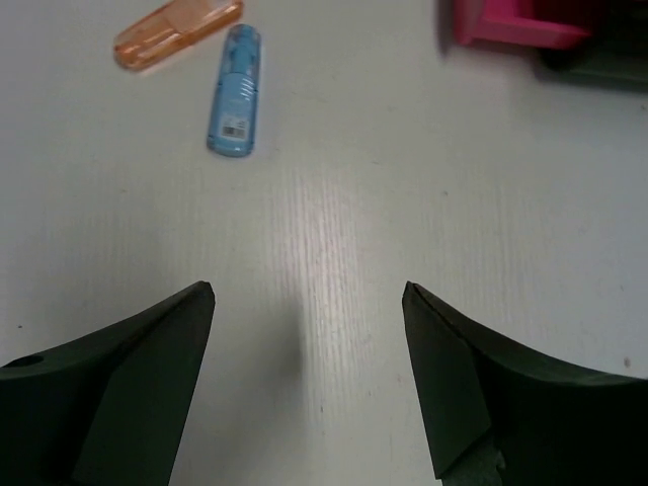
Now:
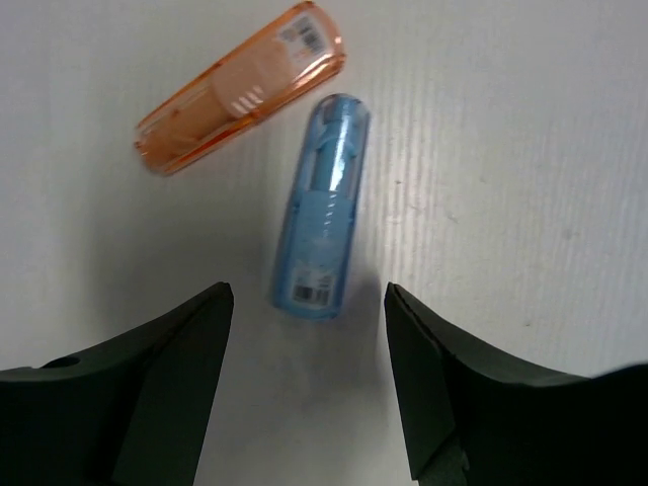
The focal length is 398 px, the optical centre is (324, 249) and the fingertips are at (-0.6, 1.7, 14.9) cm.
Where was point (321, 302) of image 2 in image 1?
[240, 137]
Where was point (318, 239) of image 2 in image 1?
[236, 99]
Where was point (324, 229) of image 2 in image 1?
[239, 93]
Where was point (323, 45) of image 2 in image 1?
out of view
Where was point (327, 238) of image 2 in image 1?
[241, 99]
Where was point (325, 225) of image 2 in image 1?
[240, 91]
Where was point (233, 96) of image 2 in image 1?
[178, 22]
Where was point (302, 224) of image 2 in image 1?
[224, 92]
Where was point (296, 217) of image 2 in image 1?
[220, 90]
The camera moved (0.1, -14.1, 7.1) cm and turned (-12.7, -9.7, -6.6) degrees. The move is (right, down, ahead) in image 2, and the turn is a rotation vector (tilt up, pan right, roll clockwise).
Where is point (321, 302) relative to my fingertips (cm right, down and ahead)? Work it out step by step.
In image 1: (240, 137)
Lens distortion: small
Without the rotation = (240, 137) rotated by (12.7, 9.7, 6.6) degrees = (324, 31)
Parallax in y = 31 − 302 = -271 px
Pixels from centre = 31 − 249 = -218 px
Depth = (focal length × move down − pixels from centre × move ahead) / parallax = (398 × (-14.1) − (-218) × 7.1) / (-271) = (-5611.8 − (-1547.8)) / (-271) = -4064 / (-271) = 15.0 cm
Right of the camera = (x − centre x) × depth / focal length = (321 − 324) × 15.0 / 398 = -0.1 cm
Down from the camera = (y − centre y) × depth / focal length = (302 − 249) × 15.0 / 398 = 2.0 cm
From the fingertips = (right, down, depth) − fingertips = (-0.1, 2.0, 15.0) − (-0.6, 1.7, 14.9) = (0.5, 0.3, 0.1) cm
Between the fingers? yes
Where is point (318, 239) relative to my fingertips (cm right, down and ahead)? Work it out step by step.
In image 1: (236, 99)
Lens distortion: small
Without the rotation = (236, 99) rotated by (12.7, 9.7, 6.6) degrees = (323, -15)
Parallax in y = -15 − 239 = -254 px
Pixels from centre = -15 − 249 = -264 px
Depth = (focal length × move down − pixels from centre × move ahead) / parallax = (398 × (-14.1) − (-264) × 7.1) / (-254) = (-5611.8 − (-1874.4)) / (-254) = -3737.4 / (-254) = 14.7 cm
Right of the camera = (x − centre x) × depth / focal length = (318 − 324) × 14.7 / 398 = -0.2 cm
Down from the camera = (y − centre y) × depth / focal length = (239 − 249) × 14.7 / 398 = -0.4 cm
From the fingertips = (right, down, depth) − fingertips = (-0.2, -0.4, 14.7) − (-0.6, 1.7, 14.9) = (0.4, -2.1, -0.2) cm
Between the fingers? maybe
